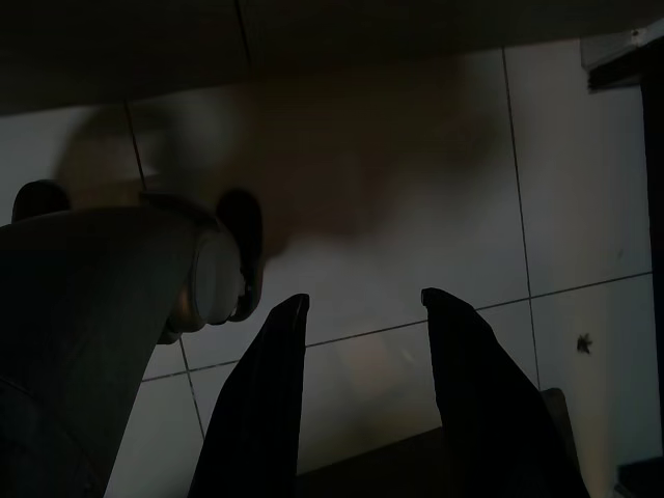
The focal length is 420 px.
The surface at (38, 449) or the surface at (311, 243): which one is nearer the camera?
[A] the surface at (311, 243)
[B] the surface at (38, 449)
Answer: B
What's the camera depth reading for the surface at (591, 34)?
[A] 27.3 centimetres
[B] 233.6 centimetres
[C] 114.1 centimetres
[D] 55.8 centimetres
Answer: D
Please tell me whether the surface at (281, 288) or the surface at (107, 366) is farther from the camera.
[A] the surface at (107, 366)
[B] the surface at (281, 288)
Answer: B
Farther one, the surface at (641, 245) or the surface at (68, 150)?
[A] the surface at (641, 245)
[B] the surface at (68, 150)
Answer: A
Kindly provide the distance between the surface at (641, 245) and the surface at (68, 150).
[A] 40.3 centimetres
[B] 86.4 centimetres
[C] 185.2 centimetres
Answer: B
